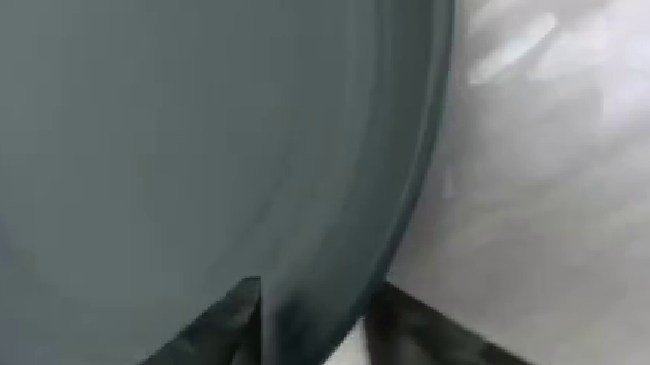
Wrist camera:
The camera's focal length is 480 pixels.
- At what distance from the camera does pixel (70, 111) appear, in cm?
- I'd estimate 14 cm.
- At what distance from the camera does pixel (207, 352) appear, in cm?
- I'd estimate 6 cm.
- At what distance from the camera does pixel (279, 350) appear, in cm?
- I'd estimate 11 cm.
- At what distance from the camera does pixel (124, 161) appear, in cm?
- I'd estimate 14 cm.
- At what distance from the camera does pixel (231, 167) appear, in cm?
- I'd estimate 13 cm.
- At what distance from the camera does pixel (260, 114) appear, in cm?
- I'd estimate 12 cm.
